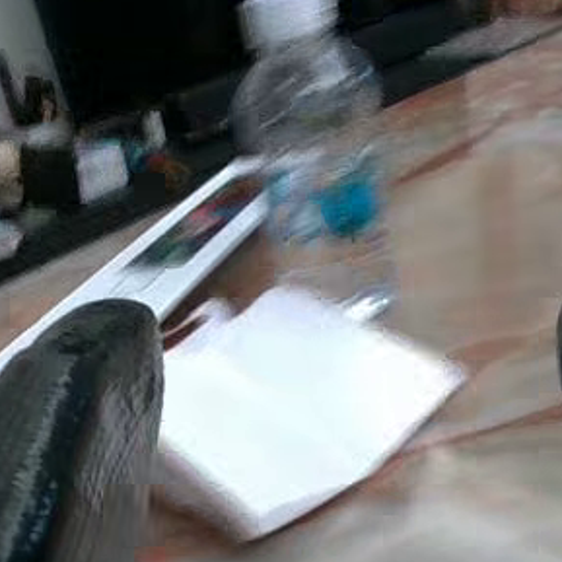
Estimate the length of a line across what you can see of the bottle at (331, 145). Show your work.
Real span ~ 4.8 cm
Edge pixels: (252, 152), (374, 142)
Span in pixels = sqrt((374 - 252)**2 + (152 - 142)**2) = 122 px
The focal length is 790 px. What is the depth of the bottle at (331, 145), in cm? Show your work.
Depth = focal length * real span / span in pixels = 790 * 4.8 / 122 = 31.1 cm
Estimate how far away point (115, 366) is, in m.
0.076
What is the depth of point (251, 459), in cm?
23.6
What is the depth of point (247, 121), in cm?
30.6
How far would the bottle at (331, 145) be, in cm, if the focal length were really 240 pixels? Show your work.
Depth = focal length * real span / span in pixels = 240 * 4.8 / 122 = 9.4 cm
